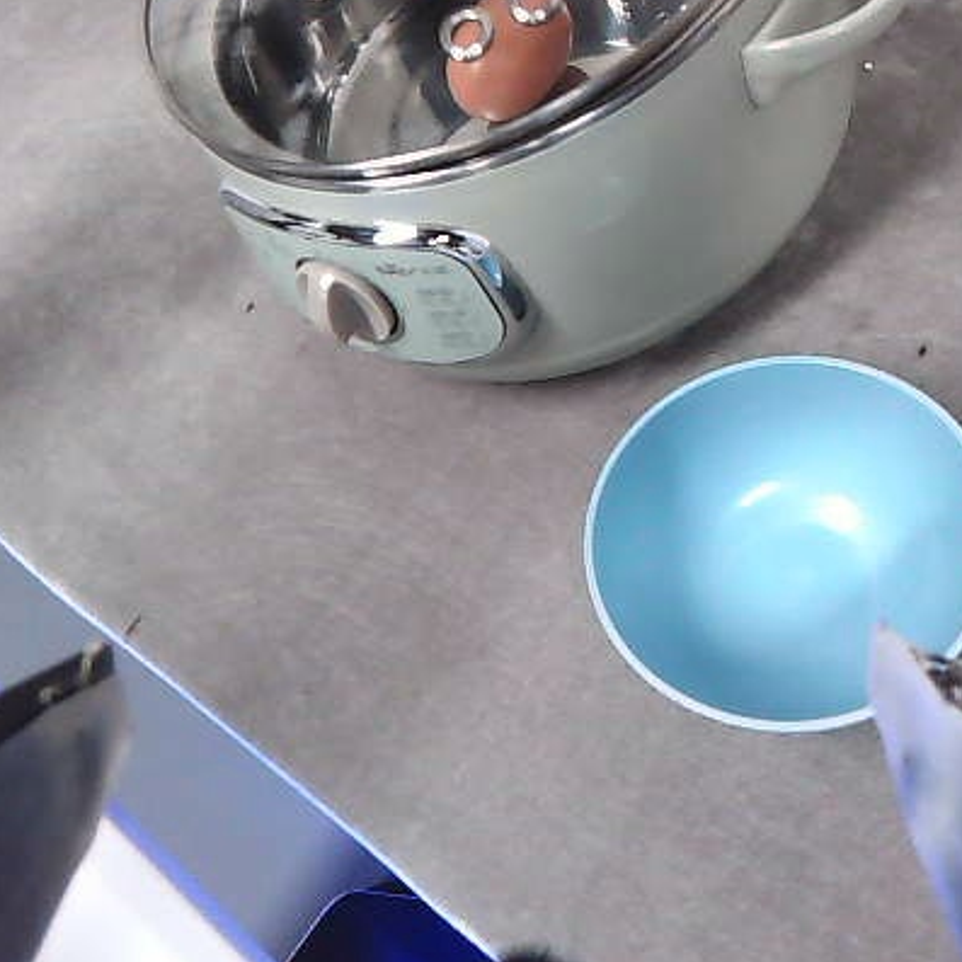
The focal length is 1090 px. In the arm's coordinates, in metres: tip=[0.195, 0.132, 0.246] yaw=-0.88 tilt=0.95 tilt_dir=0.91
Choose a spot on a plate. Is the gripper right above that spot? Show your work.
Plate: at (684, 590)
Where the gripper would land: (725, 947)
Gap right in the image ≈ 0.000 m
Gap up in the image ≈ 0.108 m
Image right, in the arm's axes = (cos(yaw), sin(yaw)) = (cos(-0.88), sin(-0.88)) = (0.637, -0.771)
Image up, in the arm's axes = (-sin(yaw), cos(yaw)) = (0.771, 0.637)
Move = gap right × image right + gap up × image up = 0.000 × (0.637, -0.771) + 0.108 × (0.771, 0.637) = (0.083, 0.069) m
New position = tip + move = (0.195, 0.132) + (0.083, 0.069) = (0.278, 0.201) m
Length of the move = √(0.083² + 0.069²) = 0.108 m
Lined up (within 0.02 m)? 0.108 ≥ 0.02, so no
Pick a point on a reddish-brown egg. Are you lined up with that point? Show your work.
Reddish-brown egg: at (510, 81)
Where the gripper would land: (725, 947)
Gap right in the image ≈ -0.043 m
Gap up in the image ≈ 0.296 m
Image right, in the arm's axes = (cos(yaw), sin(yaw)) = (cos(-0.88), sin(-0.88)) = (0.637, -0.771)
Image up, in the arm's axes = (-sin(yaw), cos(yaw)) = (0.771, 0.637)
Move = gap right × image right + gap up × image up = -0.043 × (0.637, -0.771) + 0.296 × (0.771, 0.637) = (0.201, 0.222) m
New position = tip + move = (0.195, 0.132) + (0.201, 0.222) = (0.396, 0.354) m
Length of the move = √(0.201² + 0.222²) = 0.299 m
Lined up (within 0.02 m)? 0.299 ≥ 0.02, so no
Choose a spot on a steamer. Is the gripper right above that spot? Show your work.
Steamer: at (662, 202)
Where the gripper would land: (725, 947)
Gap right in the image ≈ 0.013 m (measured parallel to the ground, though from here the point appears left of the landing spot)
Gap up in the image ≈ 0.205 m
Image right, in the arm's axes = (cos(yaw), sin(yaw)) = (cos(-0.88), sin(-0.88)) = (0.637, -0.771)
Image up, in the arm's axes = (-sin(yaw), cos(yaw)) = (0.771, 0.637)
Move = gap right × image right + gap up × image up = 0.013 × (0.637, -0.771) + 0.205 × (0.771, 0.637) = (0.166, 0.121) m
New position = tip + move = (0.195, 0.132) + (0.166, 0.121) = (0.361, 0.253) m
Length of the move = √(0.166² + 0.121²) = 0.205 m
Lined up (within 0.02 m)? 0.205 ≥ 0.02, so no
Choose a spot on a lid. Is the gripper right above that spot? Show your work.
Lid: at (345, 32)
Where the gripper would land: (725, 947)
Gap right in the image ≈ -0.115 m
Gap up in the image ≈ 0.349 m
Image right, in the arm's axes = (cos(yaw), sin(yaw)) = (cos(-0.88), sin(-0.88)) = (0.637, -0.771)
Image up, in the arm's axes = (-sin(yaw), cos(yaw)) = (0.771, 0.637)
Move = gap right × image right + gap up × image up = -0.115 × (0.637, -0.771) + 0.349 × (0.771, 0.637) = (0.196, 0.311) m
New position = tip + move = (0.195, 0.132) + (0.196, 0.311) = (0.391, 0.443) m
Length of the move = √(0.196² + 0.311²) = 0.368 m
Lined up (within 0.02 m)? 0.368 ≥ 0.02, so no
